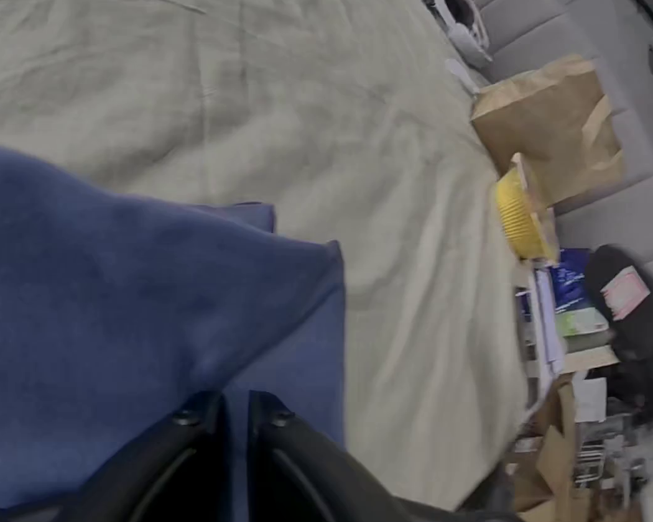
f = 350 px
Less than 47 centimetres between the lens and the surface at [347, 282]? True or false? true
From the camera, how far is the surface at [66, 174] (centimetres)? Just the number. 9.8
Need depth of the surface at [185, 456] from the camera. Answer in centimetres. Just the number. 7.4
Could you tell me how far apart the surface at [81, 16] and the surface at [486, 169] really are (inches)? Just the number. 21.9
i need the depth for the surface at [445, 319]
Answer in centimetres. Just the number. 28.4
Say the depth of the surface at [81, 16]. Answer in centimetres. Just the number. 12.2
